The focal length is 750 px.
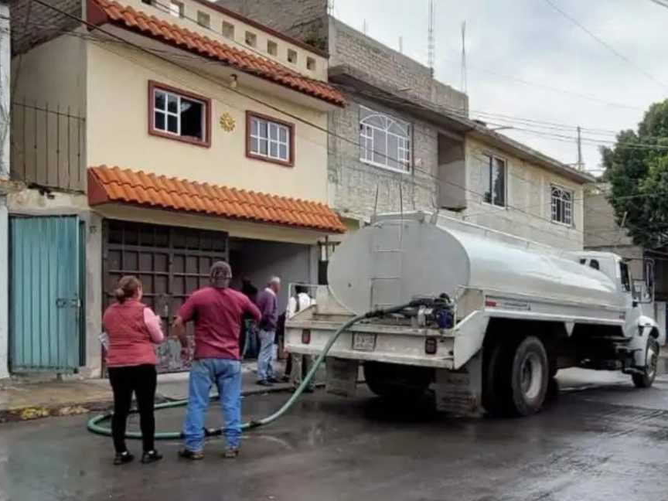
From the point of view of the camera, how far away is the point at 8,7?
37.6 feet

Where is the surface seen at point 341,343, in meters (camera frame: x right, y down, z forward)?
(0.10, 1.21, 9.79)

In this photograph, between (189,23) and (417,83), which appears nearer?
(189,23)

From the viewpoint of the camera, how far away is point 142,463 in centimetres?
680

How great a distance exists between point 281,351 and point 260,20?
854cm

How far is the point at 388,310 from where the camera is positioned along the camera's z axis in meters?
9.52

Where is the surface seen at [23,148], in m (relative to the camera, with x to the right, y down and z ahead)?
(-5.31, -1.75, 13.03)

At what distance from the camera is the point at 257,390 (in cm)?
1181

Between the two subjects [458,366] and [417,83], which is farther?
[417,83]

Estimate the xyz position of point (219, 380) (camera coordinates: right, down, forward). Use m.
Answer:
(-1.08, 1.23, 7.20)

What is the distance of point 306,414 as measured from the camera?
980cm

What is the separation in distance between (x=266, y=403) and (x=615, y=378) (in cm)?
928

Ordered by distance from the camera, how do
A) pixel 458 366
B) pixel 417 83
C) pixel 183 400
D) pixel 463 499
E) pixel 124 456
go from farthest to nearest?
pixel 417 83 > pixel 183 400 > pixel 458 366 > pixel 124 456 > pixel 463 499

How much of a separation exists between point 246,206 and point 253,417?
17.8 ft

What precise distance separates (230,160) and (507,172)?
11.7 m

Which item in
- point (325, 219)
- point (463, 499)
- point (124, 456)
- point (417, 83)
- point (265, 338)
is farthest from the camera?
point (417, 83)

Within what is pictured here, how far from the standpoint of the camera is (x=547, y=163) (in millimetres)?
25066

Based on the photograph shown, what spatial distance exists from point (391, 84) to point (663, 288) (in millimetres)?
26337

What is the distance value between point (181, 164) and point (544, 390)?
735cm

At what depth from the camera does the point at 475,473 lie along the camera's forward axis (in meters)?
6.61

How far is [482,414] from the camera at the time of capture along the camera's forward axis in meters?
10.0

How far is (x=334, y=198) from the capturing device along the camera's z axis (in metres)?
17.0

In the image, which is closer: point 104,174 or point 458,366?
point 458,366
